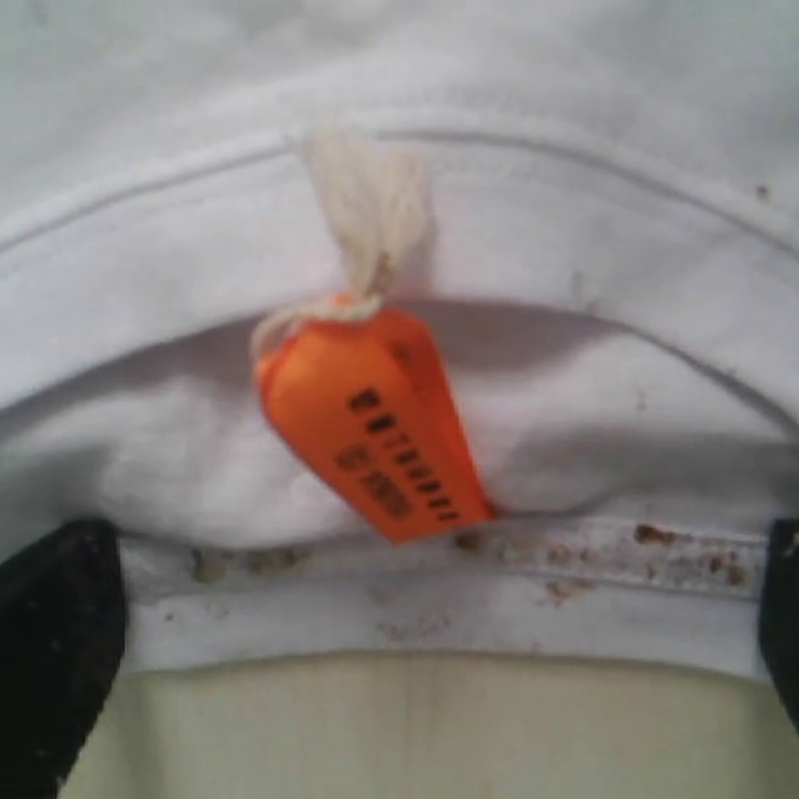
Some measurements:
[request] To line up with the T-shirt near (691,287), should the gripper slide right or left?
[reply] Right
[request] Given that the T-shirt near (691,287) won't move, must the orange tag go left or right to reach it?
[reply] Right
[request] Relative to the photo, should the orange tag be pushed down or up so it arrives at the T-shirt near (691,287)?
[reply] Up
